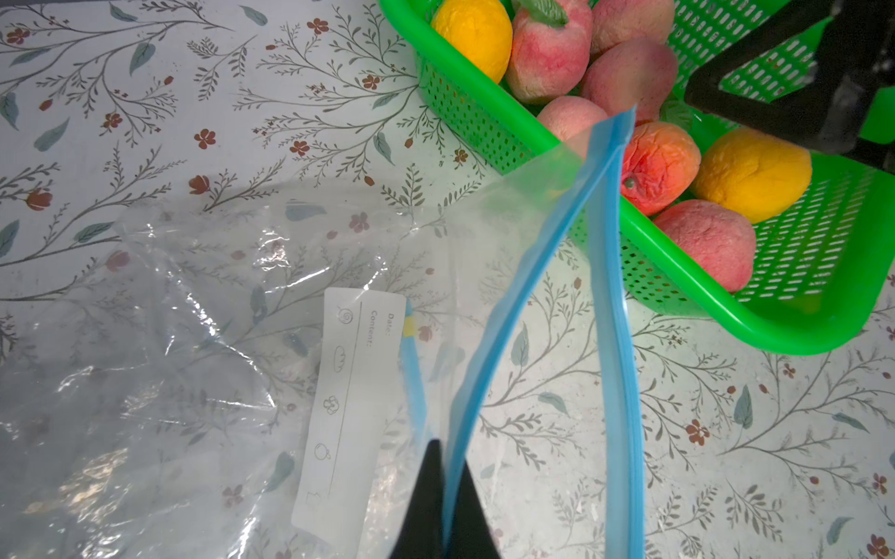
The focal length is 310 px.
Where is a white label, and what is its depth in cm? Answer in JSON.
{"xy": [361, 313], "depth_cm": 23.8}
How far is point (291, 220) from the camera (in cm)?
24.8
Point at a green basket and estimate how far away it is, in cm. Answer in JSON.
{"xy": [803, 305], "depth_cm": 19.5}
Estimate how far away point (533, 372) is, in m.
0.245
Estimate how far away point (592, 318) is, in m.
0.262
